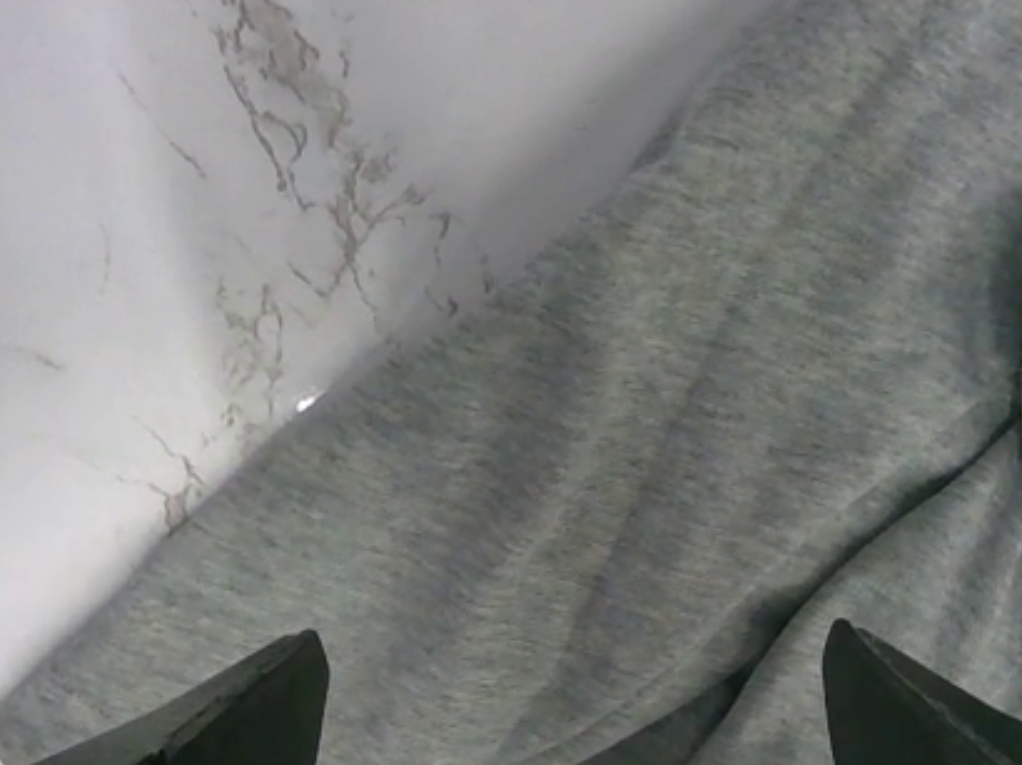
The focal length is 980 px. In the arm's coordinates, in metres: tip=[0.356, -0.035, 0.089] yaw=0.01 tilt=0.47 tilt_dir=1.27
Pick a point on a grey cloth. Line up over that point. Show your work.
Grey cloth: pixel (955, 345)
Where the gripper would land: (530, 507)
Gap right in the image ≈ 0.093 m
Gap up in the image ≈ 0.026 m
Image right, in the arm's axes = (cos(yaw), sin(yaw)) = (cos(0.01), sin(0.01)) = (1.000, 0.010)
Image up, in the arm's axes = (-sin(yaw), cos(yaw)) = (-0.010, 1.000)
Move = gap right × image right + gap up × image up = 0.093 × (1.000, 0.010) + 0.026 × (-0.010, 1.000) = (0.093, 0.027) m
New position = tip + move = (0.356, -0.035) + (0.093, 0.027) = (0.449, -0.008) m
Length of the move = √(0.093² + 0.027²) = 0.097 m
Lined up before the move (within 0.02 m)? 0.097 ≥ 0.02, so no
